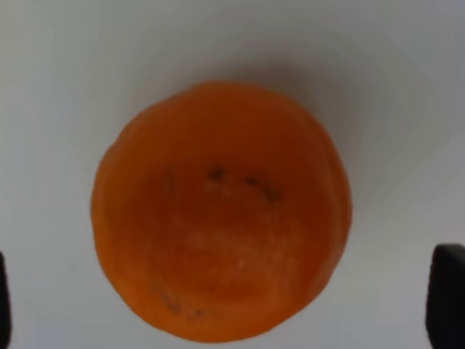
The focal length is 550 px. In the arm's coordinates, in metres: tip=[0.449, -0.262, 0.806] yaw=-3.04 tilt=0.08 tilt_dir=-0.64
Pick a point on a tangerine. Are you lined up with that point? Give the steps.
Tangerine: at (221, 210)
Going straight down, the gripper lands at: (222, 216)
Gap right in the image ≈ 0.000 m
Gap up in the image ≈ 0.001 m
Image right, in the arm's axes = (cos(yaw), sin(yaw)) = (cos(-3.04), sin(-3.04)) = (-0.995, -0.101)
Image up, in the arm's axes = (-sin(yaw), cos(yaw)) = (0.101, -0.995)
Move = gap right × image right + gap up × image up = 0.000 × (-0.995, -0.101) + 0.001 × (0.101, -0.995) = (0.000, -0.001) m
New position = tip + move = (0.449, -0.262) + (0.000, -0.001) = (0.449, -0.263) m
Length of the move = √(0.000² + (-0.001)²) = 0.001 m
Lined up (within 0.02 m)? 0.001 < 0.02, so yes
